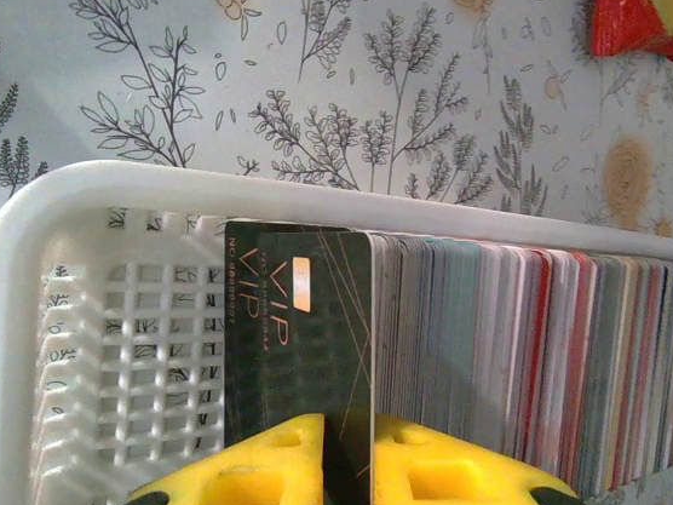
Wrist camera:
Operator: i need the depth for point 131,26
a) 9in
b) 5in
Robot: b
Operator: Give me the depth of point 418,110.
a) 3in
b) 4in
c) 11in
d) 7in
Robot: d
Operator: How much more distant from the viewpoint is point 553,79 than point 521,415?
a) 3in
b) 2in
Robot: a
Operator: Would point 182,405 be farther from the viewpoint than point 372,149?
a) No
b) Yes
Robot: a
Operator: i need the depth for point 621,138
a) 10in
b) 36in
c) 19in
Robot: a
